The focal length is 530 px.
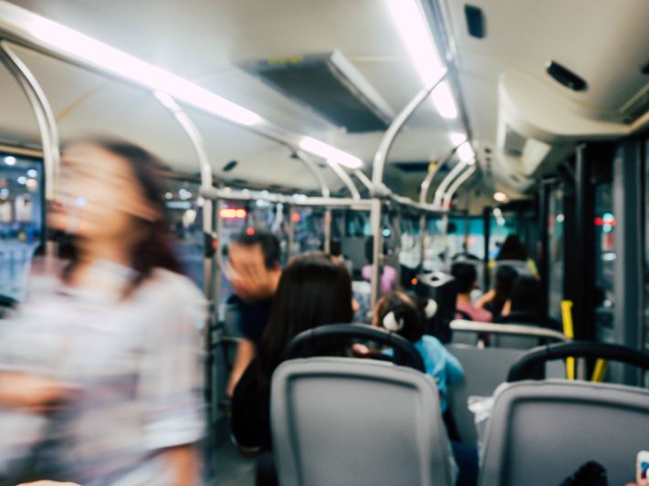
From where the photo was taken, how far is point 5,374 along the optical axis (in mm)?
1280

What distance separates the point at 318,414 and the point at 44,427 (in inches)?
29.7

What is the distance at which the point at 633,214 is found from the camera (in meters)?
3.21

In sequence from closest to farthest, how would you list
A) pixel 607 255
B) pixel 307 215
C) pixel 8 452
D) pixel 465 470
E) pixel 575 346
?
pixel 8 452, pixel 575 346, pixel 465 470, pixel 607 255, pixel 307 215

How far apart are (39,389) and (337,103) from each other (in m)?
4.21

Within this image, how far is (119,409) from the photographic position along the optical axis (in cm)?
121

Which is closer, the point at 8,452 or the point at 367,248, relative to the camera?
the point at 8,452

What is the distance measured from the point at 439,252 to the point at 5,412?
24.3 ft

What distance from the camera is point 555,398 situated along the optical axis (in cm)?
137

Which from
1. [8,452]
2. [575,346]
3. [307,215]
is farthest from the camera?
[307,215]

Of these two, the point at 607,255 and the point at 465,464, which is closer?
the point at 465,464

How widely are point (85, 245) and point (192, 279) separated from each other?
29cm

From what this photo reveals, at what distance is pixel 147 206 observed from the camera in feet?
4.46

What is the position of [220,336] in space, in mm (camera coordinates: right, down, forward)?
(-835, 747, 4245)

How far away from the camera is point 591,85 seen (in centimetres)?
283

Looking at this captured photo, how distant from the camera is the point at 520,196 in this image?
10.9 metres

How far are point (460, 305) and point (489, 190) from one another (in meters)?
9.34

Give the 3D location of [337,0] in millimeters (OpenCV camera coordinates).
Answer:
(75, -1419, 3096)

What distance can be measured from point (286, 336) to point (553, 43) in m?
1.96

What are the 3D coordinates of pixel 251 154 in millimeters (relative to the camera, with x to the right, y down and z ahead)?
(-965, -1170, 6994)

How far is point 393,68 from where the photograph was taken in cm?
454

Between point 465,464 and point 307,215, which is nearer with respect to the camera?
point 465,464

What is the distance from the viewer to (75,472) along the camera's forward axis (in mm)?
1195
